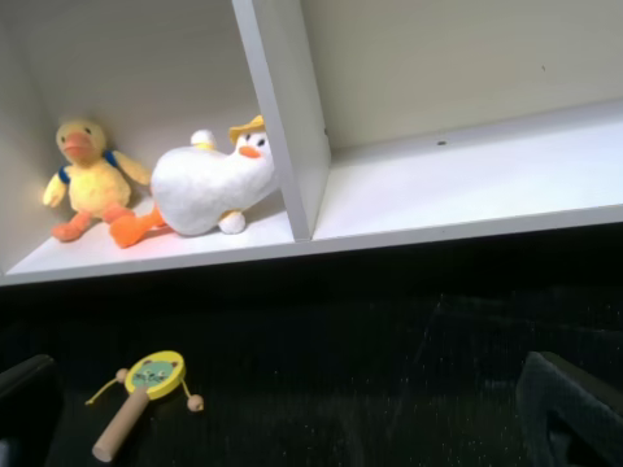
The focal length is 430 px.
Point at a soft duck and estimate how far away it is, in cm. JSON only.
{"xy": [209, 183], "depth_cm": 34.2}
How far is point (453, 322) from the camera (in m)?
0.329
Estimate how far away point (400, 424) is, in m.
0.266
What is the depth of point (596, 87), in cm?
40.4
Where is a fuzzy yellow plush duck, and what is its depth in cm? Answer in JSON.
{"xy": [91, 177], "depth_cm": 45.4}
